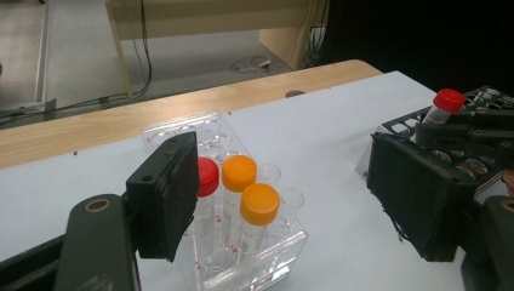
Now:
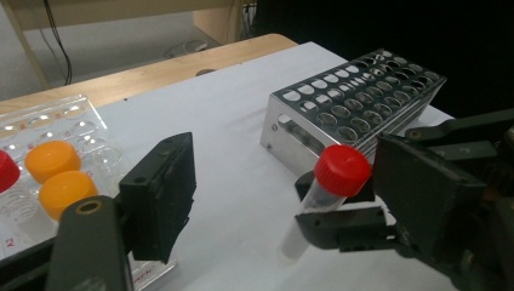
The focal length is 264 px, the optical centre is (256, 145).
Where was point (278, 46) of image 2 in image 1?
[362, 73]
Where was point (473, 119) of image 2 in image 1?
moved
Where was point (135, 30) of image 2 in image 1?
[205, 44]
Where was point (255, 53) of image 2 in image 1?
[339, 78]
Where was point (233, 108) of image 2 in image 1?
[326, 131]
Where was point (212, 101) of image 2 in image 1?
[306, 122]
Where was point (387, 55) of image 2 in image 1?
[493, 93]
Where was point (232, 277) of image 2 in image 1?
out of view
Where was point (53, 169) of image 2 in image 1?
[245, 179]
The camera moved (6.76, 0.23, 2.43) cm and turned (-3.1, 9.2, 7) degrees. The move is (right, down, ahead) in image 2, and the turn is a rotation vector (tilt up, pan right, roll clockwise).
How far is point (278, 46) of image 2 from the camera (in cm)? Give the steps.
Same point in image 1: (362, 73)
Lens distortion: small
Corrected for the turn = (362, 73) rotated by (3.1, -9.2, -7) degrees = (307, 52)
Disparity in x = 307 - 278 = 29 px
Pixels from centre = 307 - 256 = 51 px
Depth = (focal length * move right - pixels from centre * move ahead) / disparity = (264 * 6.76 - 51 * 2.43) / 29 = (1784.64 - 123.93) / 29 = 1660.71 / 29 = 57.3 cm
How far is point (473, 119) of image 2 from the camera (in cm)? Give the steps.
Same point in image 1: it moved, so can't triangulate
Depth ~ 13.5 cm
